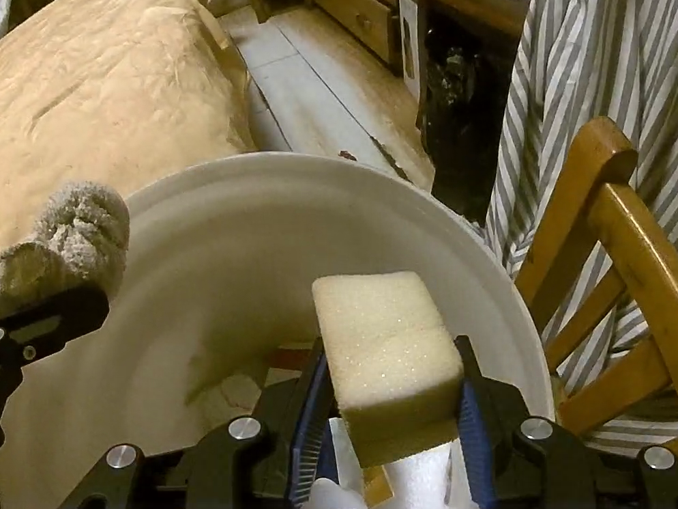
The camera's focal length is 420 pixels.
**Question:** Is the pale yellow sponge supposed to come closer to the camera or go farther from the camera to get to the bucket located at [231, 240]?
**Answer:** Farther.

**Question:** which way does the bucket located at [231, 240] need to move to get to the pale yellow sponge? left or right?
**Answer:** Right.

**Question:** Toward the bucket located at [231, 240] in the image: is the pale yellow sponge moved up or down?
**Answer:** Up.

**Question:** Is the pale yellow sponge wider than 1.6 cm across? Write 1 for yes and 0 for no.
**Answer:** 1

